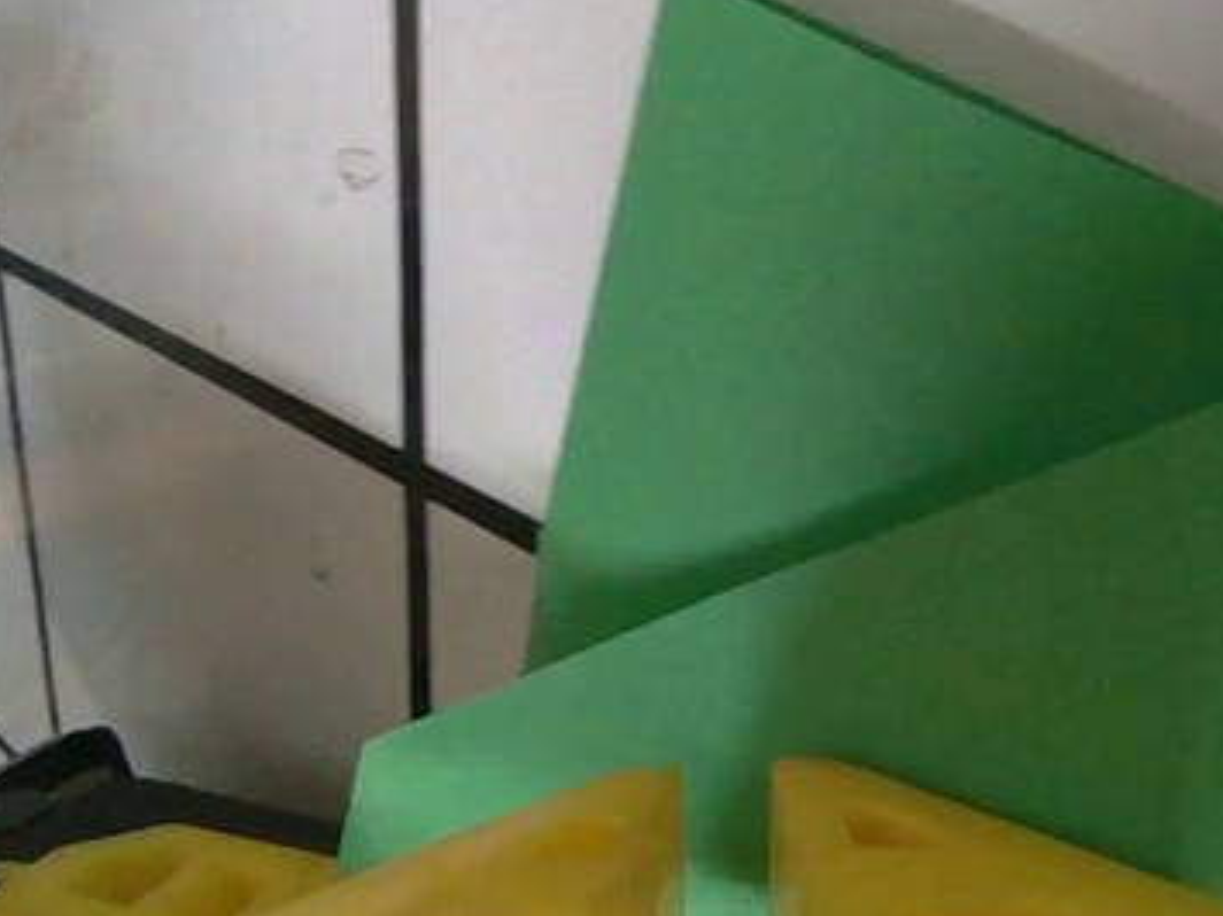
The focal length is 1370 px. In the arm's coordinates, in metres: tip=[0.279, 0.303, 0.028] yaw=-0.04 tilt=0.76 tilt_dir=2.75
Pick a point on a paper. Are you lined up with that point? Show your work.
Paper: at (973, 321)
Where the gripper would land, going straight down: (727, 835)
Gap right in the image ≈ 0.011 m
Gap up in the image ≈ 0.034 m
Image right, in the arm's axes = (cos(yaw), sin(yaw)) = (cos(-0.04), sin(-0.04)) = (0.999, -0.040)
Image up, in the arm's axes = (-sin(yaw), cos(yaw)) = (0.040, 0.999)
Move = gap right × image right + gap up × image up = 0.011 × (0.999, -0.040) + 0.034 × (0.040, 0.999) = (0.012, 0.034) m
Goal = tip + move = (0.279, 0.303) + (0.012, 0.034) = (0.291, 0.337) m
Length of the move = √(0.012² + 0.034²) = 0.036 m
Lined up (within 0.02 m)? 0.036 ≥ 0.02, so no
